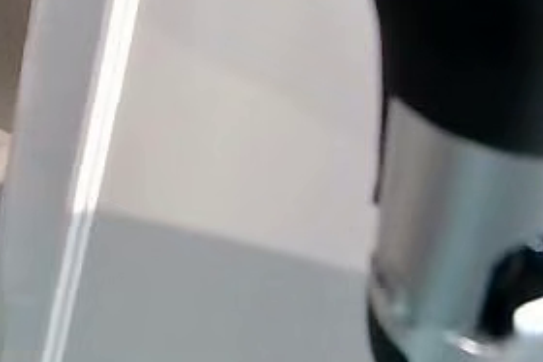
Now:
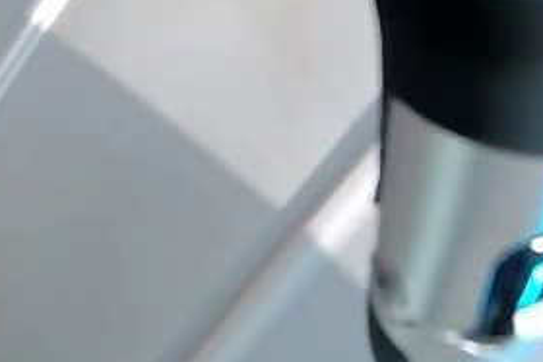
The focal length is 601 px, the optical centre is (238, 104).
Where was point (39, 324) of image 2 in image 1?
[288, 264]
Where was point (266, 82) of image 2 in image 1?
out of view
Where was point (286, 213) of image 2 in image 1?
out of view
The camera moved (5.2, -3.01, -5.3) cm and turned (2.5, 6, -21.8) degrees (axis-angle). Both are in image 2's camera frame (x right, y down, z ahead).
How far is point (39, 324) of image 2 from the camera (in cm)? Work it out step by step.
Match in image 1: (288, 264)
Lens distortion: small
Corrected for the turn = (288, 264) rotated by (-2.5, -6, 21.8) degrees = (158, 288)
Parallax in x = 158 - 39 = 119 px
Pixels from centre = 158 - 238 = -80 px
Depth = (focal length * move right - pixels from centre * move ahead) / parallax = (601 * 5.2 - (-80) * (-5.3)) / 119 = (3125.2 - 424) / 119 = 2701.2 / 119 = 22.7 cm
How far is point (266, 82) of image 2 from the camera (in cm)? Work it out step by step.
Match in image 1: out of view, so can't triangulate
Estimated depth ≈ 21.1 cm
